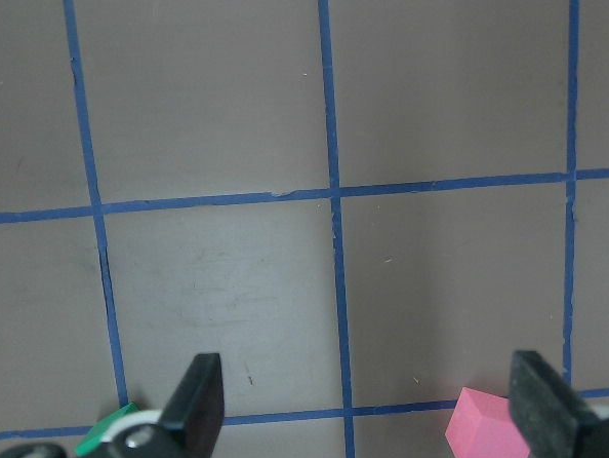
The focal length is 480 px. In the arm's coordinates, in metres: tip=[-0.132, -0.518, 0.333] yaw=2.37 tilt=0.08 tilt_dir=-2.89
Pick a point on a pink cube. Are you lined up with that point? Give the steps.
Pink cube: pixel (488, 446)
Going straight down, the gripper lands at: (337, 237)
Gap right in the picture: about 0.140 m
Gap up in the picture: about -0.197 m
Picture right, in the arm's axes = (cos(yaw), sin(yaw)) = (cos(2.37), sin(2.37)) = (-0.717, 0.697)
Picture up, in the arm's axes = (-sin(yaw), cos(yaw)) = (-0.697, -0.717)
Move = gap right * picture right + gap up * picture up = 0.140 * (-0.717, 0.697) + (-0.197) * (-0.697, -0.717) = (0.037, 0.239) m
Target = tip + move = (-0.132, -0.518) + (0.037, 0.239) = (-0.095, -0.279) m
Length of the move = sqrt(0.037^2 + 0.239^2) = 0.242 m
Lined up (within 0.02 m)? 0.242 >= 0.02, so no
